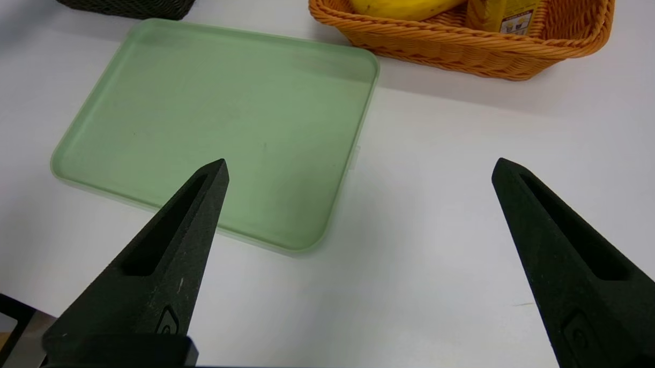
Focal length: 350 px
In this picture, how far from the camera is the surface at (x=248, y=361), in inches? 13.1 in
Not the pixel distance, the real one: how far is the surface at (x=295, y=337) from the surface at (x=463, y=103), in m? 0.314 m
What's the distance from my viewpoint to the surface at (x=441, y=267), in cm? 33.9 cm
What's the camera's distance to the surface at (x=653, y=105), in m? 0.368 m
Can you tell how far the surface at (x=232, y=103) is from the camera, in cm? 44.8 cm
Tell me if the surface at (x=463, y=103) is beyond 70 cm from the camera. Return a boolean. False
